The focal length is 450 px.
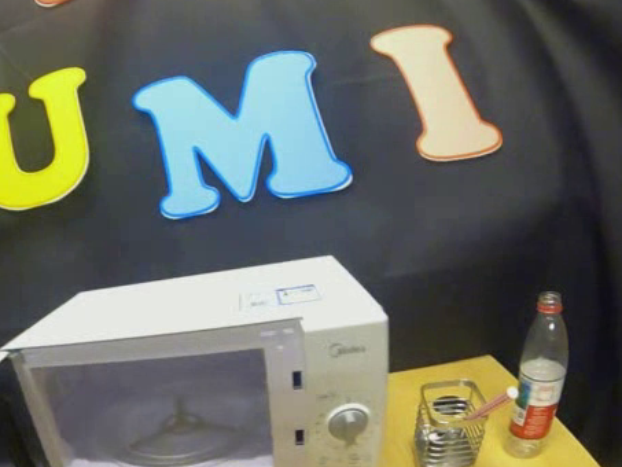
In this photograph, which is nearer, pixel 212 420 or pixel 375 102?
pixel 212 420

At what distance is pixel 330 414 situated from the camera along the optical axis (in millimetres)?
400

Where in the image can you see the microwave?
(212,390)

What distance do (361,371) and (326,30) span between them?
0.710 metres

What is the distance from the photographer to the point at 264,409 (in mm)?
519

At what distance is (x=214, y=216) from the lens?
80.9 cm

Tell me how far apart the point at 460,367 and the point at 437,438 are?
30.2 centimetres

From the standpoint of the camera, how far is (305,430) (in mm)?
432

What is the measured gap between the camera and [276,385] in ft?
1.398

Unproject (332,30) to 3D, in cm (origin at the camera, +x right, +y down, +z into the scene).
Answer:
(8.7, -44.5, 80.1)

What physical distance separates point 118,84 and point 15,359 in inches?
25.67

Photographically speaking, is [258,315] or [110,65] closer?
[258,315]

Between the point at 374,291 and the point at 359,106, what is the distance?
0.371 m

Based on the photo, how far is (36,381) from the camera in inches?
15.63

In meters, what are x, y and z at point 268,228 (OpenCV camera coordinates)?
(-0.076, -0.009, 0.810)

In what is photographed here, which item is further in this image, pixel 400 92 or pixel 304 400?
pixel 400 92

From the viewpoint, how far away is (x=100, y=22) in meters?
0.790

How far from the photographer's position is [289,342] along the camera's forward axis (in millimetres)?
418
